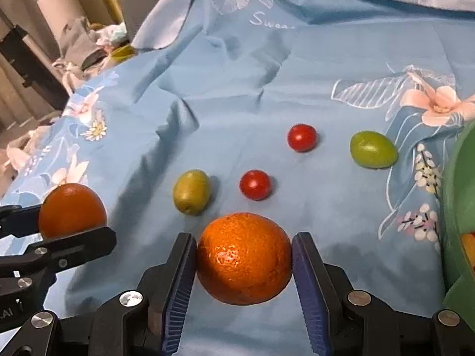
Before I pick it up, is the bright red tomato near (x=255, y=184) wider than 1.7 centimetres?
Yes
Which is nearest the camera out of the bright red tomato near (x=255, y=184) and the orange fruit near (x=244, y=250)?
The orange fruit
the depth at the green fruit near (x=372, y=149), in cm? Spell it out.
Twenty-five centimetres
